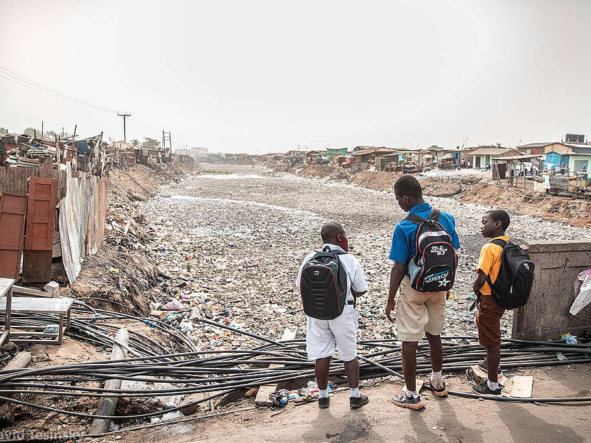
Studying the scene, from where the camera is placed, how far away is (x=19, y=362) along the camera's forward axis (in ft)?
12.0

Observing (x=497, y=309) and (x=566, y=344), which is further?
(x=566, y=344)

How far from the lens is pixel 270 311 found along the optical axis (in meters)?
6.89

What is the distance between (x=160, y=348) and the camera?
15.8 feet

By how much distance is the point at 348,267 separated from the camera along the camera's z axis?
2.99 metres

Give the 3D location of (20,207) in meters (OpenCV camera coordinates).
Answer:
(-3.57, -0.18, 5.53)

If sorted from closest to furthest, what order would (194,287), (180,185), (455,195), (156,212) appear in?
1. (194,287)
2. (156,212)
3. (455,195)
4. (180,185)

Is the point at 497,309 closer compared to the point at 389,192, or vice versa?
the point at 497,309

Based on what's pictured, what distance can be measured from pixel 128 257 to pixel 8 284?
4.91m

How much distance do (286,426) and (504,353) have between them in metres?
2.15

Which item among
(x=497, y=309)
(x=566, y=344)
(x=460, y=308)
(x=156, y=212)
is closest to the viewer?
(x=497, y=309)

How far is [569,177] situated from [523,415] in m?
20.1

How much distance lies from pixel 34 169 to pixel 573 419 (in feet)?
21.1

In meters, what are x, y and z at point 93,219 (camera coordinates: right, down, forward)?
(-3.89, -0.04, 8.18)

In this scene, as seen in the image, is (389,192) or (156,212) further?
(389,192)

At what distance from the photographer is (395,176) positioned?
3176 cm

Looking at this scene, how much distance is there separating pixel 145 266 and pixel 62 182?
2.73m

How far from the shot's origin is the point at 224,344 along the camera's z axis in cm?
571

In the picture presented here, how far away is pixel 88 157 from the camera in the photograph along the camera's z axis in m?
11.3

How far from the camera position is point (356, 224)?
608 inches

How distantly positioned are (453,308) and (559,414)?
383 cm

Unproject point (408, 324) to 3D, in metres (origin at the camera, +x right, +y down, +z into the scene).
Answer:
(0.80, 0.73, 2.96)

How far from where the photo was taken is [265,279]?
8619mm
